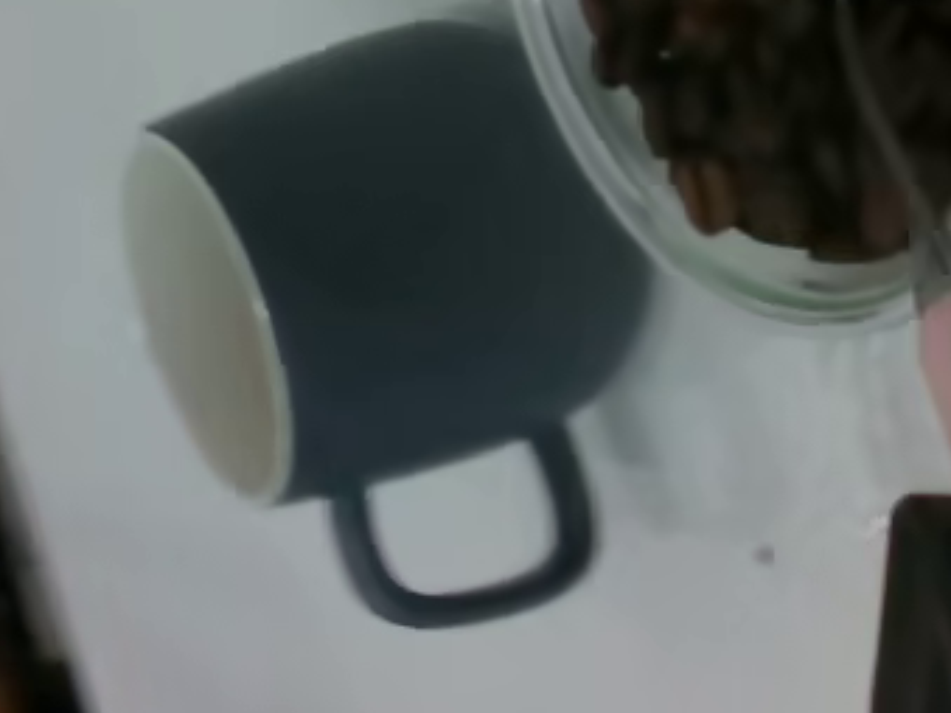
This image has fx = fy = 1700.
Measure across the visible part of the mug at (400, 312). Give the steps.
Real span ≈ 12.5 cm
Edges: (291, 65), (532, 608)
Span in pixels = sqrt((532 - 291)^2 + (608 - 65)^2) = 594 px
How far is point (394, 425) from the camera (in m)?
0.331
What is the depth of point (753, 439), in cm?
34.8
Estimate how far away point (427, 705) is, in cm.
53.4
